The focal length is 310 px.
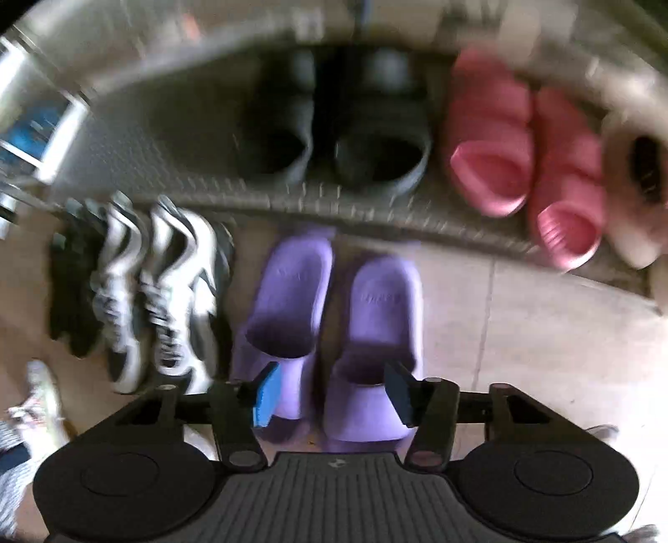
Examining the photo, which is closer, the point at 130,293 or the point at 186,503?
the point at 186,503

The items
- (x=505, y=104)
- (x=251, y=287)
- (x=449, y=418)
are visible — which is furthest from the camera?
(x=251, y=287)

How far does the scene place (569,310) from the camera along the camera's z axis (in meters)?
0.336

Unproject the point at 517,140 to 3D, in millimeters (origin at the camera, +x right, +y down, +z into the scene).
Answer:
(195, -162, 271)

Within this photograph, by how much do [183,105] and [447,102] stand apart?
15.91 inches

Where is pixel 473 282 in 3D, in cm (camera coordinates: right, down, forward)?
(16.6, -0.8, 35.9)

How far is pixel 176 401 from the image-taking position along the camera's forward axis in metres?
0.077

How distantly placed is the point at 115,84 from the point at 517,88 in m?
0.785

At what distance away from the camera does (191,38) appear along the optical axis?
37.7 centimetres

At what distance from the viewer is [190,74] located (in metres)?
0.420

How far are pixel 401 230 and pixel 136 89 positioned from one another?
600 millimetres

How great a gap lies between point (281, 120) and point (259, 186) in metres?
0.084

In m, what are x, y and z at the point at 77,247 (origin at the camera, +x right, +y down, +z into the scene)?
(-0.381, -0.060, 0.337)

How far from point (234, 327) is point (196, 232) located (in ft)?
0.413

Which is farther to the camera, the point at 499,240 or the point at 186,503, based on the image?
the point at 499,240

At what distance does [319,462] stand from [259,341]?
10.80 inches

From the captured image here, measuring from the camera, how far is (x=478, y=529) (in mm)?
34

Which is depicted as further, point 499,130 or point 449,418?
point 499,130

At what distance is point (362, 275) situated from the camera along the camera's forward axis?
1.134ft

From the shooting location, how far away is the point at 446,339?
1.150ft

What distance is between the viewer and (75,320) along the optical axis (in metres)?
0.363

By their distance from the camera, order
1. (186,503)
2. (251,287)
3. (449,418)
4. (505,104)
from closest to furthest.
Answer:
(186,503), (449,418), (505,104), (251,287)

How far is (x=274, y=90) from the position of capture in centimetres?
30.5
